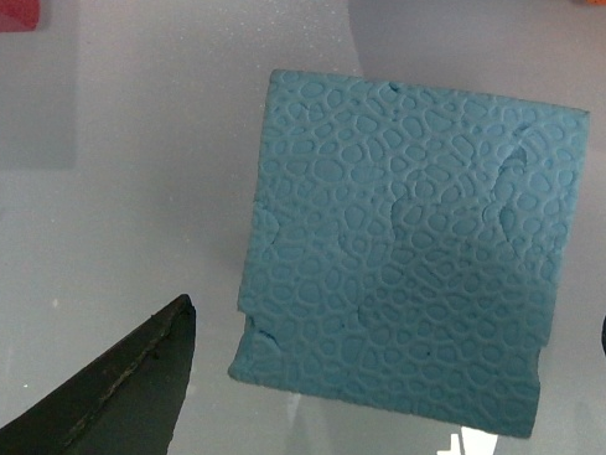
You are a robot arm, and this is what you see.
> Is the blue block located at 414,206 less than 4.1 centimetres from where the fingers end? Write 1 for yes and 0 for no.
1
